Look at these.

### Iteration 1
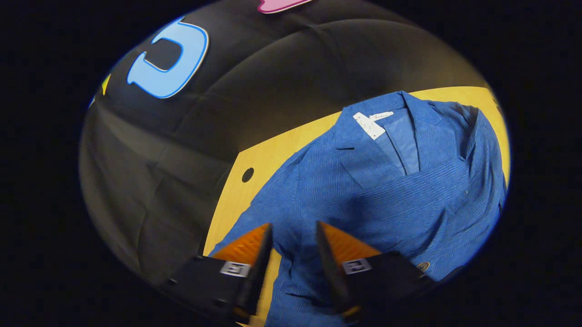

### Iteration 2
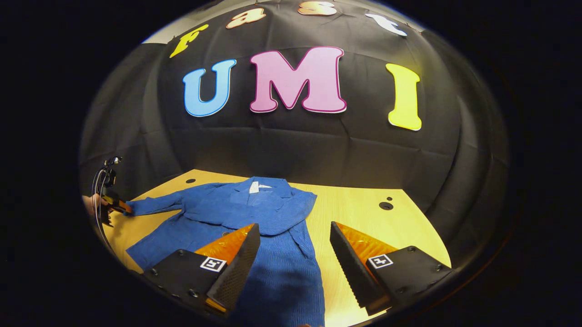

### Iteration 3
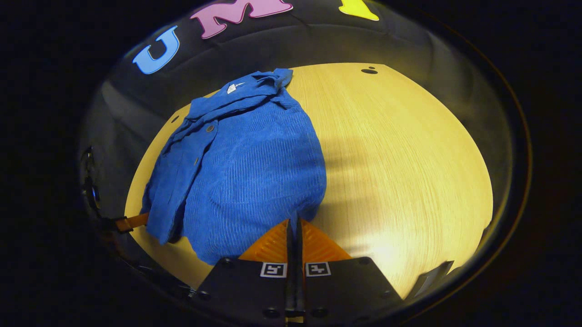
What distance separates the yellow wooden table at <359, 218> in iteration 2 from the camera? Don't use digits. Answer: Thirty-six centimetres.
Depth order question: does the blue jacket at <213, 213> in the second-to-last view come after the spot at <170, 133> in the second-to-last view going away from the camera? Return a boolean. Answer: False
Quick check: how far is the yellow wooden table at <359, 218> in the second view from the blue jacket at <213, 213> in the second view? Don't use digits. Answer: Forty-two centimetres.
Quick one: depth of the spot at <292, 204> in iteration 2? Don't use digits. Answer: Forty-three centimetres.
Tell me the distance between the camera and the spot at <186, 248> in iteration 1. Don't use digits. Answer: Sixty-six centimetres.
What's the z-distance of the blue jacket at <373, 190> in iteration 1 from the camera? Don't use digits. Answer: Seventeen centimetres.
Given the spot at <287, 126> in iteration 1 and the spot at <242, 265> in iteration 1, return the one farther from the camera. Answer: The spot at <287, 126> in iteration 1.
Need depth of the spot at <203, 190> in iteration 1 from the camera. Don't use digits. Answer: Sixty-four centimetres.
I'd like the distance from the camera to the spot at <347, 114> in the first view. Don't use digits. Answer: Twenty-nine centimetres.
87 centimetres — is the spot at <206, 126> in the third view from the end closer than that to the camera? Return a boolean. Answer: True
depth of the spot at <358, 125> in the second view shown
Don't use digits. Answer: Forty-four centimetres.
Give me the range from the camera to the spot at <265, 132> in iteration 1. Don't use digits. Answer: Forty-two centimetres.
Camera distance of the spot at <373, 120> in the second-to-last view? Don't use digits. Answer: Forty-two centimetres.
